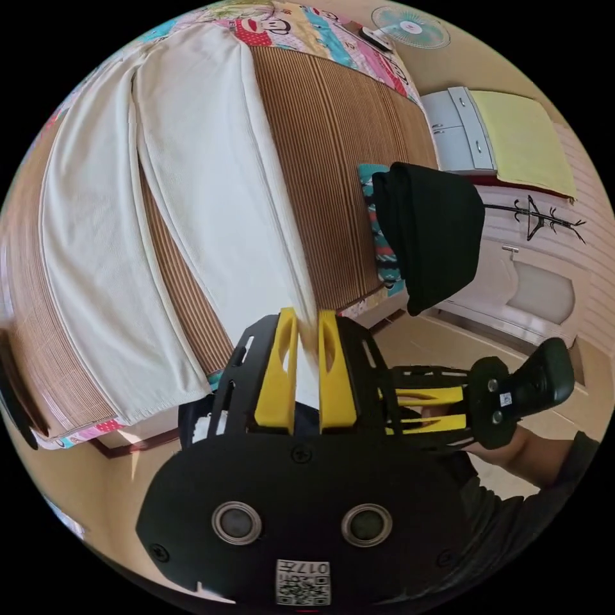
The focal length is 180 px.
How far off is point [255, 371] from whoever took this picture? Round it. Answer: 3 in
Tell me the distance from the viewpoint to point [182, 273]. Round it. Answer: 9 in
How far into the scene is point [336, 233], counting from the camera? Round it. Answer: 15 in
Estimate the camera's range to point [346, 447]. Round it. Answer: 2 in
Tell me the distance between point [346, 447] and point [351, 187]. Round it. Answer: 18 in
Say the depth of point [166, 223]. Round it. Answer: 8 in
